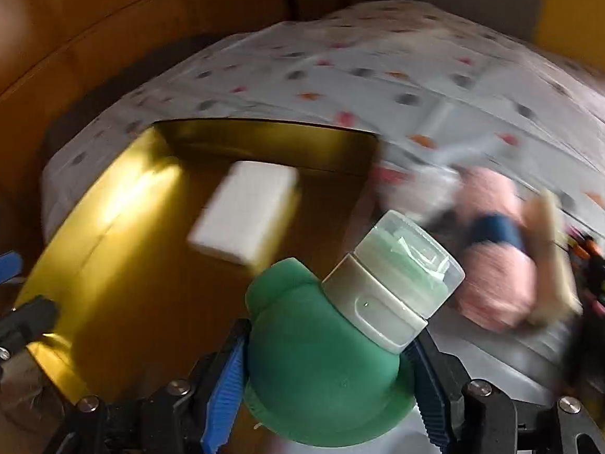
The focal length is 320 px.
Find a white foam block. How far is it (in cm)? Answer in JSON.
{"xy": [244, 211], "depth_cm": 25.0}
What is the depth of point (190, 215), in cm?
28.8
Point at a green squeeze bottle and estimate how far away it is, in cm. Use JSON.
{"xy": [330, 378], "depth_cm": 8.6}
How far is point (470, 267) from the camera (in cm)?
19.8
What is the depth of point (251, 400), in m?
0.098
